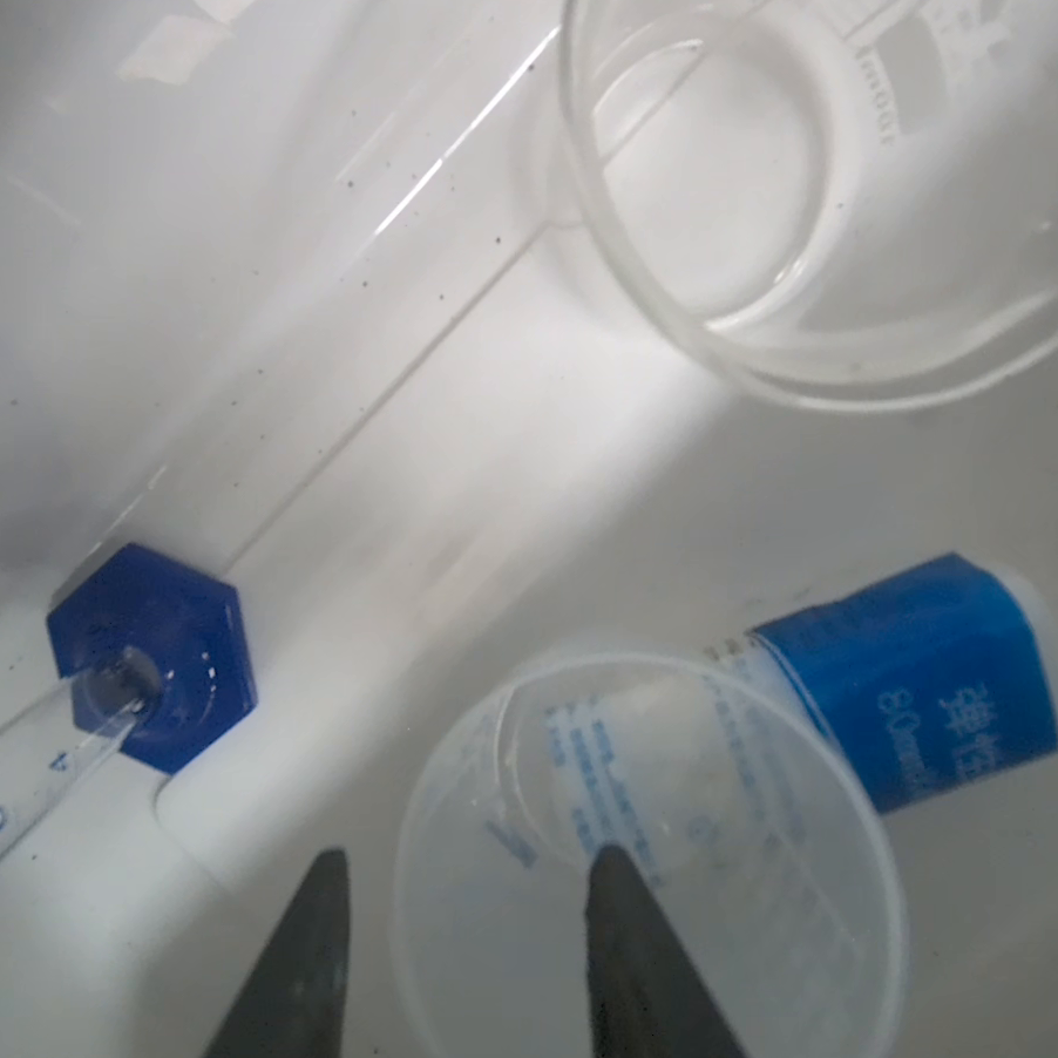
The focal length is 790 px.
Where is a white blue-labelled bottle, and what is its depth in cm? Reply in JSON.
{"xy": [923, 680], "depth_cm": 12.0}
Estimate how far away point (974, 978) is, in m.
0.159
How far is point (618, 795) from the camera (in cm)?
12.7
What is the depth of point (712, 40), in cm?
13.4
